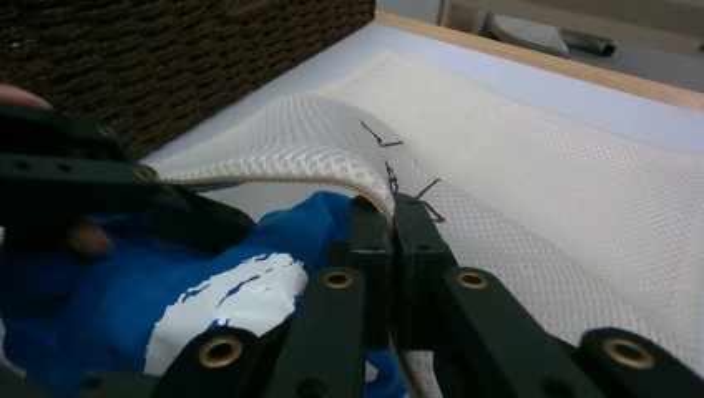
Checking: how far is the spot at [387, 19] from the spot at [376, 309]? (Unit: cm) Approximately 45.2 centimeters.
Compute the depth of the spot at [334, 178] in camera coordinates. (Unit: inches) 4.1 inches.
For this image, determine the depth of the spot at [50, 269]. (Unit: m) Somewhere near 0.099 meters.
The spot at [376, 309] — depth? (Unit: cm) Approximately 8.0 centimeters.
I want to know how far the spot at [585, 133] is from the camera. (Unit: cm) Depth: 27.7 centimeters.
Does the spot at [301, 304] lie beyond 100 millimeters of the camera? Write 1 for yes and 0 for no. 0
